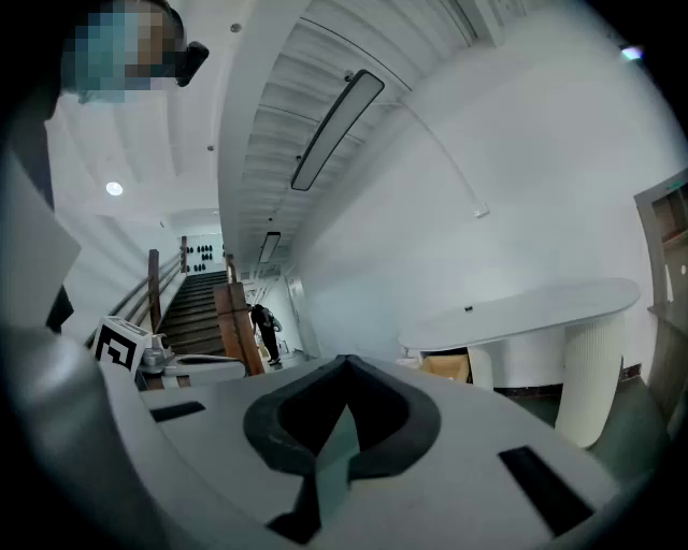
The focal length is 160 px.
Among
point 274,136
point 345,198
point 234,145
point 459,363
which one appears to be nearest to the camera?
point 459,363

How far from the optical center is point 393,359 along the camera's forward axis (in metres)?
1.58

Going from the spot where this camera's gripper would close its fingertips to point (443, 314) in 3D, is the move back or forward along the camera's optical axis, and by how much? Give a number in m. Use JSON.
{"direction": "forward", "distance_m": 0.935}

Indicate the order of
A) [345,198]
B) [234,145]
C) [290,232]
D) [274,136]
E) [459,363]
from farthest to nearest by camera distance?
1. [290,232]
2. [345,198]
3. [274,136]
4. [234,145]
5. [459,363]

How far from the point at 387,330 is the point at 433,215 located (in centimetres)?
117.7

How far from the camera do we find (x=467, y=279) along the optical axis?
967 millimetres

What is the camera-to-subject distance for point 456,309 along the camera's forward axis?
3.333ft

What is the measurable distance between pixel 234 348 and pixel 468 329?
1.14 meters

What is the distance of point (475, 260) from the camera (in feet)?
2.98

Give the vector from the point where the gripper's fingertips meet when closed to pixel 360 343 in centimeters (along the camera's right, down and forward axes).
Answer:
(19.5, 83.9, 188.9)

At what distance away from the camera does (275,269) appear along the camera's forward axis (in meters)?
4.44

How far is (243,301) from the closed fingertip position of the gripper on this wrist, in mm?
882

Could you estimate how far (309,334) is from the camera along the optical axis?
339.0 centimetres

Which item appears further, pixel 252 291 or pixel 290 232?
pixel 252 291

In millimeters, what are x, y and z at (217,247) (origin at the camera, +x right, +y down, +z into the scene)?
(-5159, -1075, 5482)

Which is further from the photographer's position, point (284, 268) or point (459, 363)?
point (284, 268)

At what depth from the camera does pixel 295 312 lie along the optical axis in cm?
388.7

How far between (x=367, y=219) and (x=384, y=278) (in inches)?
25.32

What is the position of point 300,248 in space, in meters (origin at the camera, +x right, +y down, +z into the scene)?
(-0.897, -0.504, 3.100)

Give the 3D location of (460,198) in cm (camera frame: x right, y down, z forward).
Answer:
(78.6, -52.4, 91.9)

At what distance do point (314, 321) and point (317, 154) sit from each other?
8.923 ft

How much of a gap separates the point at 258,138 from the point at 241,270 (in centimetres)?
350.4

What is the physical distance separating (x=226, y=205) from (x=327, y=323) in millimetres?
2233

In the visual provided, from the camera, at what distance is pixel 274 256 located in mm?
3620

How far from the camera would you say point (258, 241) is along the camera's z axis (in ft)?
9.63

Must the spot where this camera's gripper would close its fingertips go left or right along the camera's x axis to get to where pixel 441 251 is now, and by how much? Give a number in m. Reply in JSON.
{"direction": "right", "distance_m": 0.712}

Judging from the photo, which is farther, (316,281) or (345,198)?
(316,281)
